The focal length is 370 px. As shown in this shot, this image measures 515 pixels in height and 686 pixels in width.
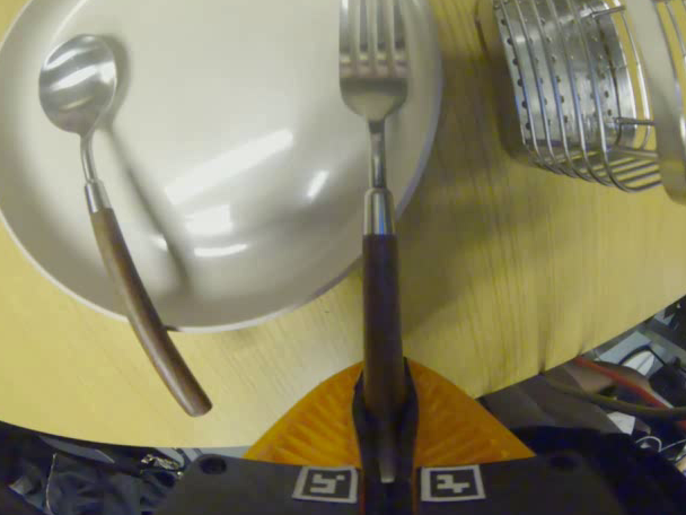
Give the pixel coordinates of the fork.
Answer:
(375,146)

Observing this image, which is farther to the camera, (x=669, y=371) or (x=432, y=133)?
(x=669, y=371)

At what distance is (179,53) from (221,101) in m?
0.034

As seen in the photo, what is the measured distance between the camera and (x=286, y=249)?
151 mm

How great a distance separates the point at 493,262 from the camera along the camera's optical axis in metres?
0.176

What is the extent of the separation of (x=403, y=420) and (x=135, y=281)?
0.366 feet

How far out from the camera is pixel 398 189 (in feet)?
0.415

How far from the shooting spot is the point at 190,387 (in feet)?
0.437

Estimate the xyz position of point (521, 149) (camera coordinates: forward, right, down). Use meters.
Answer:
(0.138, 0.076, -0.052)

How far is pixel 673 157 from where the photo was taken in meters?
0.054

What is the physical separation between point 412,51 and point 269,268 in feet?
0.365

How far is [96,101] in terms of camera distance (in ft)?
0.404

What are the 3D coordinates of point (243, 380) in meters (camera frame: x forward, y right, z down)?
(0.198, -0.059, 0.081)

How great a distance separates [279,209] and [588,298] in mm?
187

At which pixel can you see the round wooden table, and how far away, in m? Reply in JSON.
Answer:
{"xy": [519, 260], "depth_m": 0.176}

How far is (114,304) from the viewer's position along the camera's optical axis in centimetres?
14.0

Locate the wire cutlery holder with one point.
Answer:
(632, 67)

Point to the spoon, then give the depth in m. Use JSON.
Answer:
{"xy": [117, 258], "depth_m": 0.126}

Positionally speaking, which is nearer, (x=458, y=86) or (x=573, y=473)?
(x=573, y=473)

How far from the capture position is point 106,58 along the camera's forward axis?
4.63 inches
